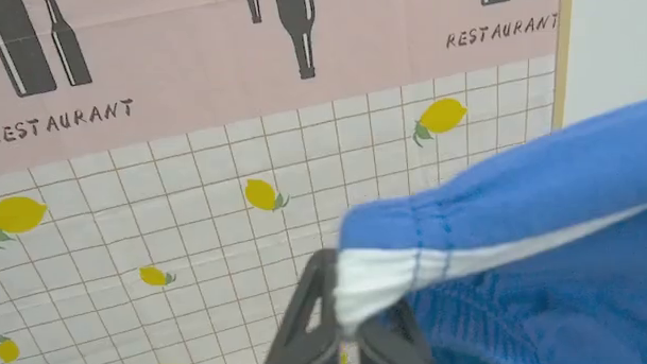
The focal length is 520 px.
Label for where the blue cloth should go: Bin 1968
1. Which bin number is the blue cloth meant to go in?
Bin 1968
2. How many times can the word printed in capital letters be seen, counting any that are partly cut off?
Two times
3. Who's closer to the camera, point (188, 7) or point (156, 281)?
point (188, 7)
4. distance camera the patterned wall panel near (75, 182)
674 mm
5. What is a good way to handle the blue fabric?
Grip it gently by the edge and lift it slowly so it doesn't snag or slip.
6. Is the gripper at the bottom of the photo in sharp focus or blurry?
Blurry
